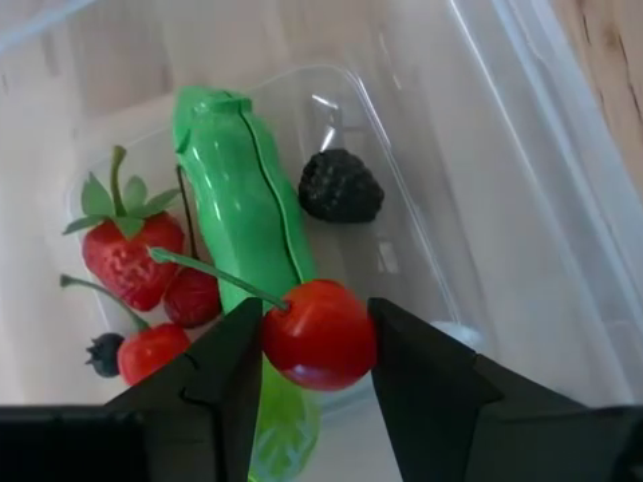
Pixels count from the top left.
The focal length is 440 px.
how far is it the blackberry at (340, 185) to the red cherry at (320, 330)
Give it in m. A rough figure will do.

0.05m.

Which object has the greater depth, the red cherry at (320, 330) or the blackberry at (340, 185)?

The blackberry.

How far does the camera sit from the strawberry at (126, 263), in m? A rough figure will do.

0.13m.

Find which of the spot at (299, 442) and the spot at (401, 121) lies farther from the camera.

The spot at (401, 121).

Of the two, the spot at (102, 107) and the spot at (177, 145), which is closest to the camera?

The spot at (177, 145).

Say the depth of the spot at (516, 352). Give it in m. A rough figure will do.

0.15m.

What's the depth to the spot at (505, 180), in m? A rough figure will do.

0.15m.

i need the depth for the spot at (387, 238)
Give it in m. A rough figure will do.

0.15m.

